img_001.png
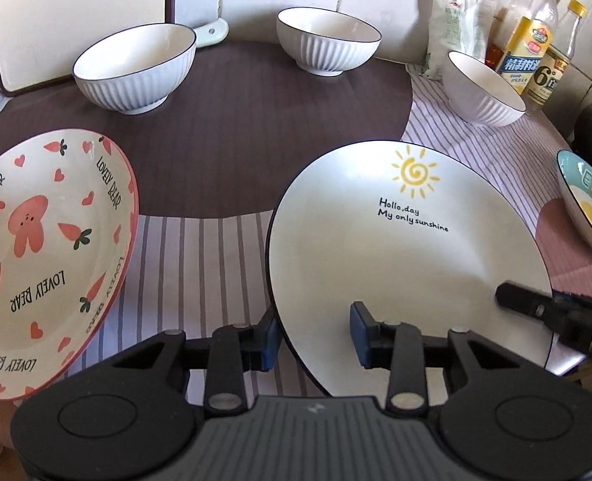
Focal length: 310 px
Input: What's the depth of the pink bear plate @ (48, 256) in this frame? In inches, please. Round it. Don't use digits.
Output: six inches
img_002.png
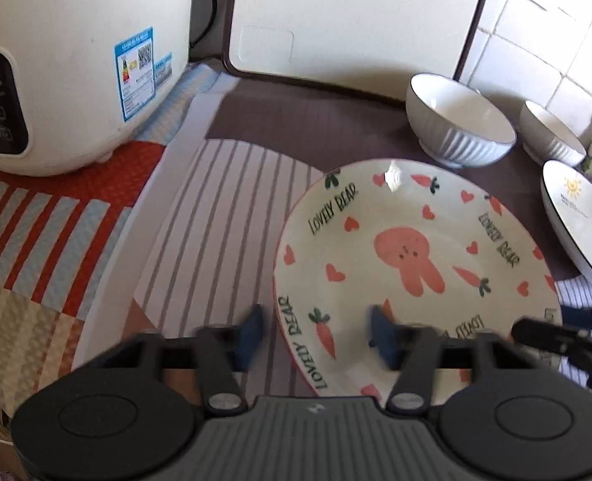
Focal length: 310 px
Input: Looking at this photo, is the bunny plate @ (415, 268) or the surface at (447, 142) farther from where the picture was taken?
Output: the surface at (447, 142)
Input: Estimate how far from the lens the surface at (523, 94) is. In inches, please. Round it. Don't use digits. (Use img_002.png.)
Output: thirteen inches
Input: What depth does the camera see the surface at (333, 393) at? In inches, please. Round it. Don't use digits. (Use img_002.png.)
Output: five inches
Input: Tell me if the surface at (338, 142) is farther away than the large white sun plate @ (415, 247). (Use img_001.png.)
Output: yes
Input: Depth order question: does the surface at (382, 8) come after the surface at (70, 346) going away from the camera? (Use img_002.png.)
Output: yes
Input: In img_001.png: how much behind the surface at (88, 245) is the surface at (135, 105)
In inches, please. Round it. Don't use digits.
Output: two inches
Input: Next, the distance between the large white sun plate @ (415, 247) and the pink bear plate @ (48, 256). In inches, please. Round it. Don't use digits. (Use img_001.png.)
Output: ten inches
